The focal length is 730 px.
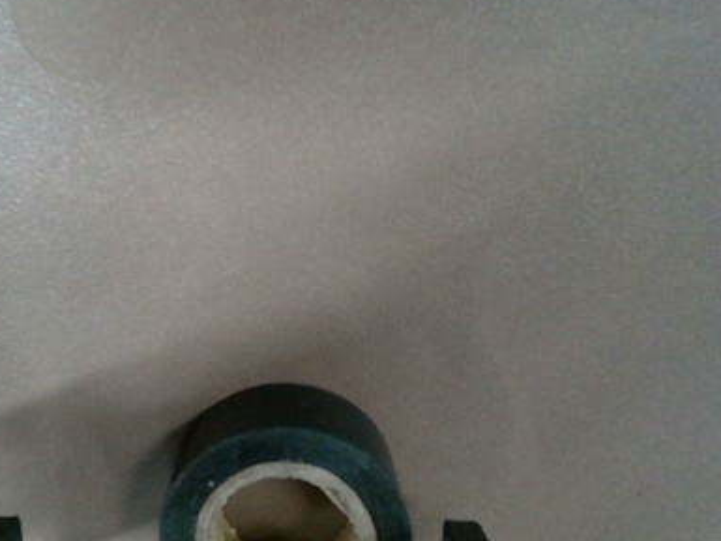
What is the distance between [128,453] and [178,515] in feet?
0.063

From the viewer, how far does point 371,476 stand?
0.138 meters

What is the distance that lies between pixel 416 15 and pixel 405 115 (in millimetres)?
17

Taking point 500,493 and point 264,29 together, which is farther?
point 500,493

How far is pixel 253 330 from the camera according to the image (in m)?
0.142

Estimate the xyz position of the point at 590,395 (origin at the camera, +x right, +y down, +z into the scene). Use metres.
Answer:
(0.047, 0.026, 0.156)

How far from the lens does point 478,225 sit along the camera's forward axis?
0.469 ft

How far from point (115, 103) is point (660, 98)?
0.100m

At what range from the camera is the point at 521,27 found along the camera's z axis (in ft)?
0.440

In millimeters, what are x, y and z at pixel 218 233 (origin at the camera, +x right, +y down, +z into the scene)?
(-27, -7, 136)

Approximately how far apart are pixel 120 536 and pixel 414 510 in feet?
0.211

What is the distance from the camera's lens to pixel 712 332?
0.512 ft

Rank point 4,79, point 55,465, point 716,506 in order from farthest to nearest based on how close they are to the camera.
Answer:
point 716,506
point 55,465
point 4,79

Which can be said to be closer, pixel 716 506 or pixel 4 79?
pixel 4 79

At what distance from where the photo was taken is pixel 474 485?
0.520ft

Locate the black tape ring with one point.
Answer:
[289,517]

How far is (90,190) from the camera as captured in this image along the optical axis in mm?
130

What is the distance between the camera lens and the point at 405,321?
146mm
